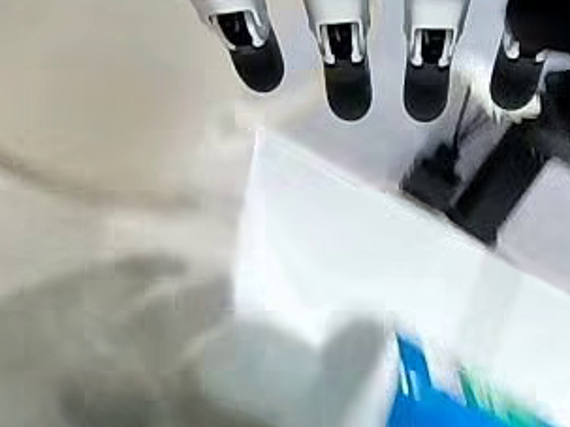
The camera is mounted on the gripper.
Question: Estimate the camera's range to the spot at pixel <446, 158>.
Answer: Roughly 0.561 metres

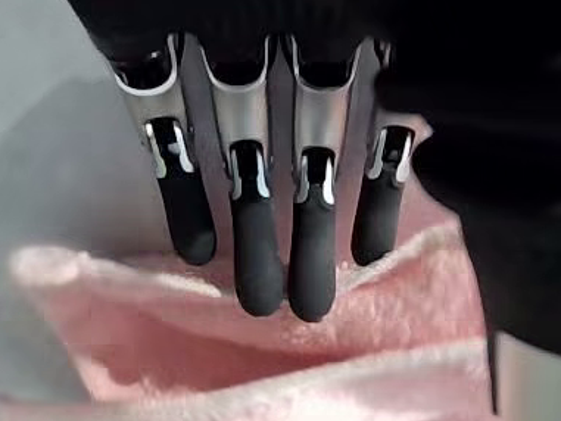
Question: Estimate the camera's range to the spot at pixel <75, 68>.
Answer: Roughly 0.174 metres

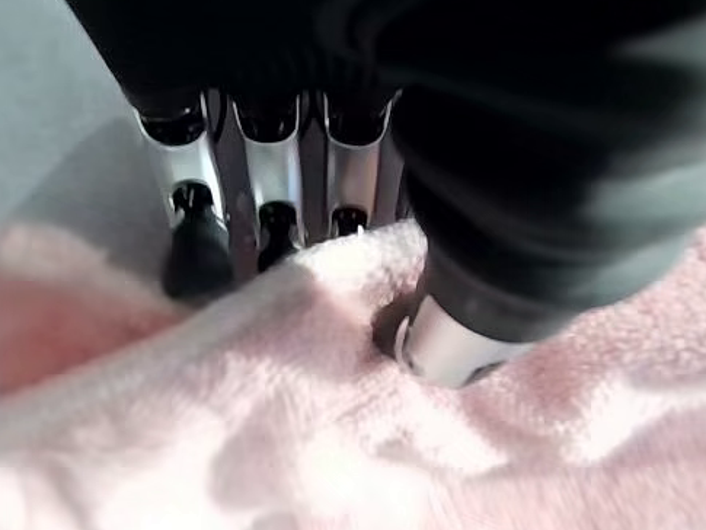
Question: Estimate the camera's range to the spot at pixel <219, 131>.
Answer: Roughly 0.137 metres

